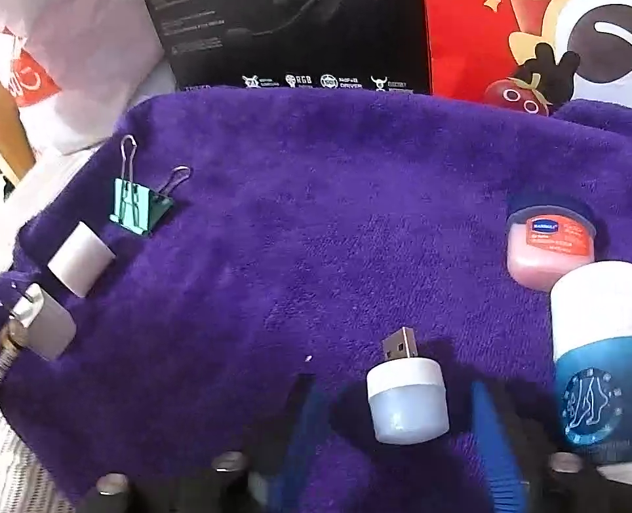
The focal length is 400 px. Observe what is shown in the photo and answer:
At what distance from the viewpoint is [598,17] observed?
11.4 centimetres

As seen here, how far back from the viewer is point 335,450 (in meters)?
0.12

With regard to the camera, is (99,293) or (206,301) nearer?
(206,301)

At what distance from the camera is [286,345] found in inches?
5.91

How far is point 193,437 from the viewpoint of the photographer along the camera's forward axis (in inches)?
5.41

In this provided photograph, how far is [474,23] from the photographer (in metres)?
0.15

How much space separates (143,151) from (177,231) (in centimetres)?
8.5

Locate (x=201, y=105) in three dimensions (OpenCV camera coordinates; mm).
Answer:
(-76, -95, 237)

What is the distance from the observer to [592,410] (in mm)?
77

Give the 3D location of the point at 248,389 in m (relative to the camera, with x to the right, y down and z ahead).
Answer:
(-0.026, 0.048, 0.143)

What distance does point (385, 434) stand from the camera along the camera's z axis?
106mm

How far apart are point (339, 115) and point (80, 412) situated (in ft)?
0.63

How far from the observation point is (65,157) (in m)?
0.36

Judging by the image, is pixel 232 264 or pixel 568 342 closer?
pixel 568 342

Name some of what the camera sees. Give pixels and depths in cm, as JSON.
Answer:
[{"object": "white USB light", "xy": [408, 401], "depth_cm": 10.4}, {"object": "pink jar", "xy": [554, 247], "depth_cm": 12.2}, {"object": "blue-white bottle", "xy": [610, 361], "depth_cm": 8.0}, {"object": "towel", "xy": [324, 263], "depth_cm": 16.8}]

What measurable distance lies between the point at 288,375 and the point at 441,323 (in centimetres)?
5.9

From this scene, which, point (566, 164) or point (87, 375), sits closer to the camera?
point (566, 164)

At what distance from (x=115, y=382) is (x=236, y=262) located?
0.08 meters
